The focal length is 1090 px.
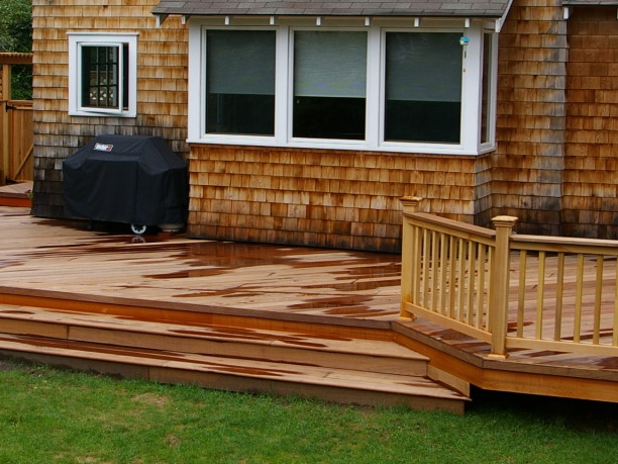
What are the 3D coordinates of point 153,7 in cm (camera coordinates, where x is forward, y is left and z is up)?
(1082, 155, 224)

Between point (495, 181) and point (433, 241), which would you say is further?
point (495, 181)

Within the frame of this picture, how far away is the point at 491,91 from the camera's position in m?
10.1

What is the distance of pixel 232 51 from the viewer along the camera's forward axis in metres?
10.3

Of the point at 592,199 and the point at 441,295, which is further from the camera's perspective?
the point at 592,199

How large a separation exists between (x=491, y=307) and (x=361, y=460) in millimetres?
1252

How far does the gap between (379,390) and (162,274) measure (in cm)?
269

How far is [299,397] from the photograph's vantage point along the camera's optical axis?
277 inches

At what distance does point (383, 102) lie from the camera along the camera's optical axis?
32.3 feet

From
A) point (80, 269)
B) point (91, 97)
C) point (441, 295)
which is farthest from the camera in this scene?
point (91, 97)

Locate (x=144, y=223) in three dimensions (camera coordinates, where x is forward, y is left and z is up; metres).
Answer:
(10.73, 1.61, 0.08)

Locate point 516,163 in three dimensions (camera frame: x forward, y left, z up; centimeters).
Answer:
(1038, -198, 66)

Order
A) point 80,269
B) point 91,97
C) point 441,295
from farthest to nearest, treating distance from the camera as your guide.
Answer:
point 91,97
point 80,269
point 441,295

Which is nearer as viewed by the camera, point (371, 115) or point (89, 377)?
point (89, 377)

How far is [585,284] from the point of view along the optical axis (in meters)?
8.51

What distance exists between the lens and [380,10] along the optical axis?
940cm

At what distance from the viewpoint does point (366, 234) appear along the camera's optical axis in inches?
399

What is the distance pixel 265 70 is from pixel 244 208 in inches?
52.6

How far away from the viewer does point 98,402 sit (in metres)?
7.00

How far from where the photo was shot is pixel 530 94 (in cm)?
1023

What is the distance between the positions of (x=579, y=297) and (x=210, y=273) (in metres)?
3.59

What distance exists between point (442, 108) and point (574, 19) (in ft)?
5.40

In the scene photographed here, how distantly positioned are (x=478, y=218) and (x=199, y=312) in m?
3.22
